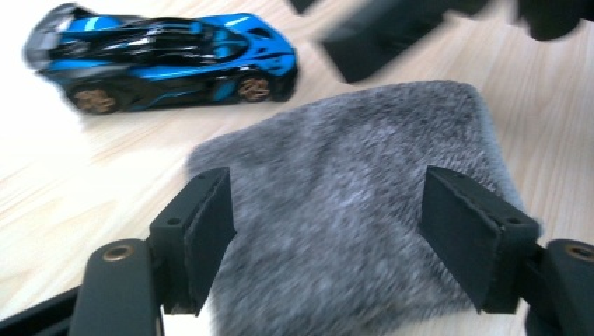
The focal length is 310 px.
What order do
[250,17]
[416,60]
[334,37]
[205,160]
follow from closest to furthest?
[334,37], [205,160], [250,17], [416,60]

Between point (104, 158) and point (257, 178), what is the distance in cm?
8.4

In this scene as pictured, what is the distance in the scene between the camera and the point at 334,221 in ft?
0.47

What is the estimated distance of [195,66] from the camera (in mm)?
177

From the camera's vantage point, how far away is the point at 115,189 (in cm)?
15.4

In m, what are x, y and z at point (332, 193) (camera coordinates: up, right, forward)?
(-0.013, 0.018, 0.157)

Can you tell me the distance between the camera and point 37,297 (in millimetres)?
122

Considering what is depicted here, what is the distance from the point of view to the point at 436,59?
0.24 m

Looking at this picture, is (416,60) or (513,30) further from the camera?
(513,30)

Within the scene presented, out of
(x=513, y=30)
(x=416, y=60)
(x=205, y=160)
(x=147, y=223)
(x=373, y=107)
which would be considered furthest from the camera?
(x=513, y=30)

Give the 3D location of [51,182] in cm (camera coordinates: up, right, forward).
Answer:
(-0.7, -12.5, 15.3)

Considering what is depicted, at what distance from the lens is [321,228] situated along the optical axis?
140 millimetres

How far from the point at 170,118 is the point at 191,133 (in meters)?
0.02

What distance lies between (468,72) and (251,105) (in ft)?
0.56

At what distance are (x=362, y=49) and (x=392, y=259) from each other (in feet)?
0.28

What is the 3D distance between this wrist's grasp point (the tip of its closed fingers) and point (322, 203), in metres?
0.04

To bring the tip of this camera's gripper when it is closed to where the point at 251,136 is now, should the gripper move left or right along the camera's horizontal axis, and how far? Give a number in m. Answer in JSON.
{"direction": "left", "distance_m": 0.036}

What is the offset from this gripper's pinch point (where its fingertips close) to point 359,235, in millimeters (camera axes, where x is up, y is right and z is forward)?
(-23, 18, 23)

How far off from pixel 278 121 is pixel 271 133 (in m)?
0.01

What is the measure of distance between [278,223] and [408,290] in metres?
0.06

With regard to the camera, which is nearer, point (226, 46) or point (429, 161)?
point (429, 161)

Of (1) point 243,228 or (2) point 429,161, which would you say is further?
(2) point 429,161

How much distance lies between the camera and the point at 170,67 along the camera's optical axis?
0.575 feet

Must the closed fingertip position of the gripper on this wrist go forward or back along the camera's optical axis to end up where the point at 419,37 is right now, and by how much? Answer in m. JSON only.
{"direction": "back", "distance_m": 0.018}

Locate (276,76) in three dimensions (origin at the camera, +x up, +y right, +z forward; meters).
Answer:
(0.057, -0.013, 0.187)

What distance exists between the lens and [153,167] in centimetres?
16.3

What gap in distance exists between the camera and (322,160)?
0.17 meters
